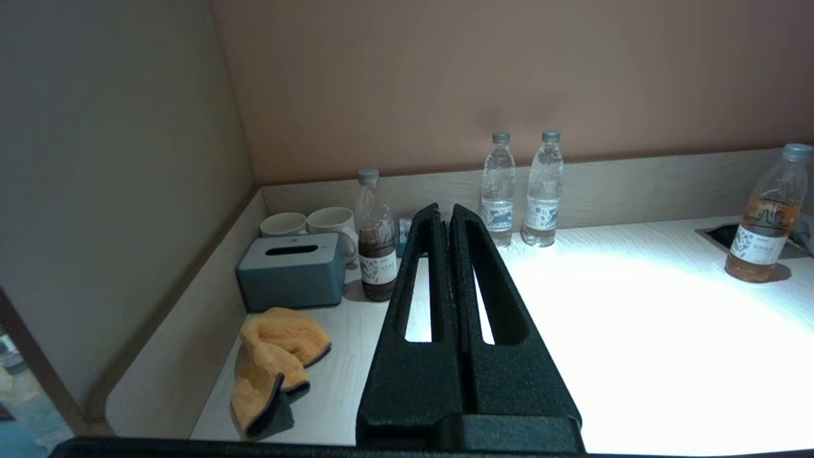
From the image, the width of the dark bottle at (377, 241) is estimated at 5.9cm.
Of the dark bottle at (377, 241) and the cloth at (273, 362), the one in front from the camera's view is the cloth.
